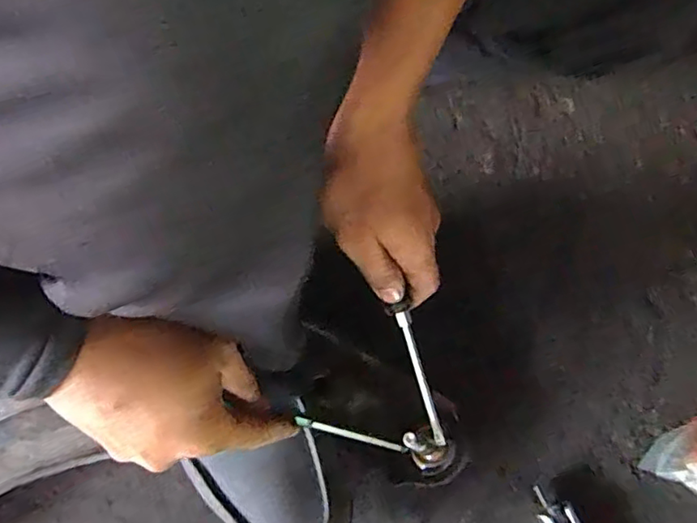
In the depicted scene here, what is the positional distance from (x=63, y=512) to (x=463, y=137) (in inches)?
20.96

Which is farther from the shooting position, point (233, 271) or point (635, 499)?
point (635, 499)

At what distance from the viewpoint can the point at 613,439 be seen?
19.95 inches

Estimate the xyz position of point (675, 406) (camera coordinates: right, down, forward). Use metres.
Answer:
(0.294, 0.130, 0.509)

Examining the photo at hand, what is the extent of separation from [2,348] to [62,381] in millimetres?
32

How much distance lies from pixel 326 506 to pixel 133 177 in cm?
35.7

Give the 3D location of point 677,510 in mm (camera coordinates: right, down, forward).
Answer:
(274, 207, 470)

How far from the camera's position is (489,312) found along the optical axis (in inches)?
22.55

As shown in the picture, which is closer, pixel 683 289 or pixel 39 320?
pixel 39 320

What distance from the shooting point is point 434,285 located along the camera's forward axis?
43.6 cm

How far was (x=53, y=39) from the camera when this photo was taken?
10.5cm

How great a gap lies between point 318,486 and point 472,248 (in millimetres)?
287

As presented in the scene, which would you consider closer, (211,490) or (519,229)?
(211,490)

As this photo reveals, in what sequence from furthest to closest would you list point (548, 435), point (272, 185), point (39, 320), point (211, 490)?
point (548, 435), point (211, 490), point (39, 320), point (272, 185)

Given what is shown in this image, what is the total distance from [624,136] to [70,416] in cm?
59.7

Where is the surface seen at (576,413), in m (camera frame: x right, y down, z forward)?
(0.208, 0.138, 0.520)

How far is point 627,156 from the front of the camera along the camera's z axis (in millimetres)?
628

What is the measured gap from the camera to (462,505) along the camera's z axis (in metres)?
0.49

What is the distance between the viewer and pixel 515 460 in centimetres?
49.9

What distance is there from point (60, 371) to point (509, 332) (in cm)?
39.9

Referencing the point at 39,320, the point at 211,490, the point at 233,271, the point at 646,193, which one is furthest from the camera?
the point at 646,193

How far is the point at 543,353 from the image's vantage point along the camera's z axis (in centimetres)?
55.1

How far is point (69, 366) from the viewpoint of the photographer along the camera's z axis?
30.1cm
